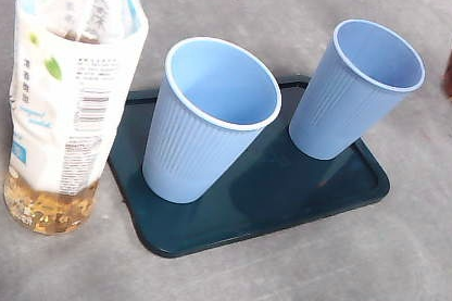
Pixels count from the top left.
The span of the blue cup near [349, 83] from edge to edge is 69 millimeters.
In camera coordinates, the blue cup near [349, 83] has a depth of 395 millimeters.
From where the picture was taken, the tray is about 437 millimeters away.
In camera coordinates, the bottle near [80, 23] has a depth of 224 millimeters.
